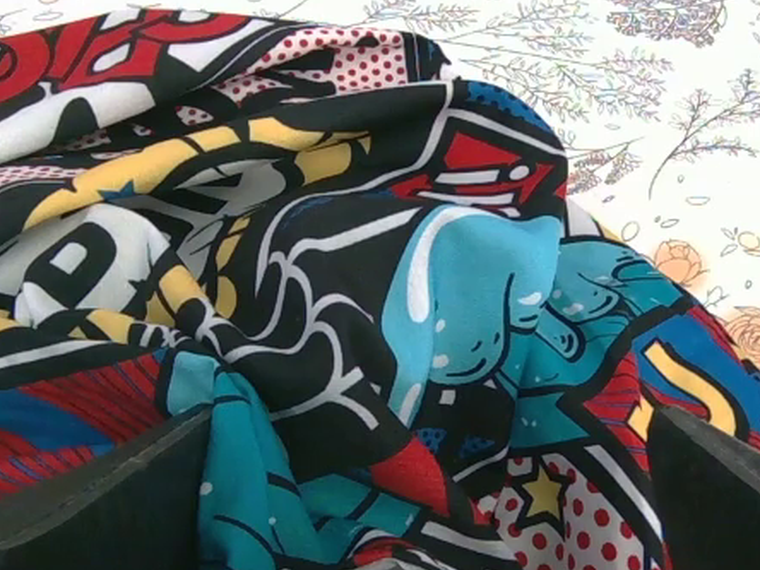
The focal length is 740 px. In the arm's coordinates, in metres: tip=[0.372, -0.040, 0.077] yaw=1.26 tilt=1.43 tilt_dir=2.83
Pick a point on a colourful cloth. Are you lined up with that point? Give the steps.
Colourful cloth: at (237, 250)
Going straight down, the gripper lands at: (438, 446)
Gap right in the image ≈ -0.049 m
Gap up in the image ≈ 0.046 m
Image right, in the arm's axes = (cos(yaw), sin(yaw)) = (cos(1.26), sin(1.26)) = (0.306, 0.952)
Image up, in the arm's axes = (-sin(yaw), cos(yaw)) = (-0.952, 0.306)
Move = gap right × image right + gap up × image up = -0.049 × (0.306, 0.952) + 0.046 × (-0.952, 0.306) = (-0.059, -0.033) m
New position = tip + move = (0.372, -0.040) + (-0.059, -0.033) = (0.313, -0.073) m
Length of the move = √((-0.059)² + (-0.033)²) = 0.068 m
Lined up (within 0.02 m)? 0.068 ≥ 0.02, so no
